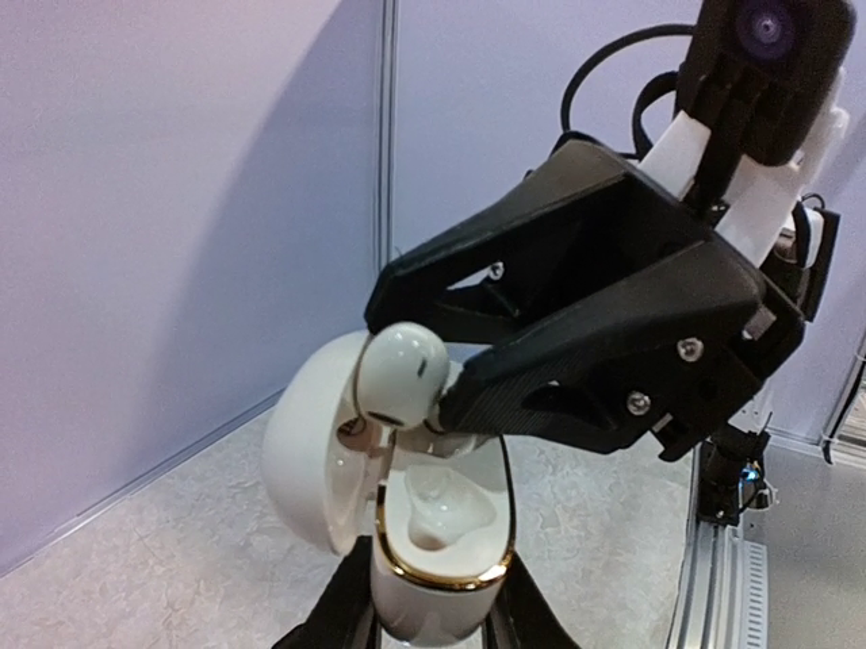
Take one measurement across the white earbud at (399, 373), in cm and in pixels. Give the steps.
Physical size: about 1.5 cm
Edge pixels: (361, 357), (441, 391)
Size in the image = sqrt((441 - 361)^2 + (391 - 357)^2) = 87 px
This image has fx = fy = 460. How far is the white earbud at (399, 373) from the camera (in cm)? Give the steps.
Distance = focal length * physical size / size in the image = 460 * 1.5 / 87 = 7.9 cm
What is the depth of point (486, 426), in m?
0.082
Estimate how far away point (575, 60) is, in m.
0.710
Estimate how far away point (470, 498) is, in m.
0.074
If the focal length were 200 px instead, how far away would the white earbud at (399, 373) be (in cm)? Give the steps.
Distance = focal length * physical size / size in the image = 200 * 1.5 / 87 = 3.4 cm
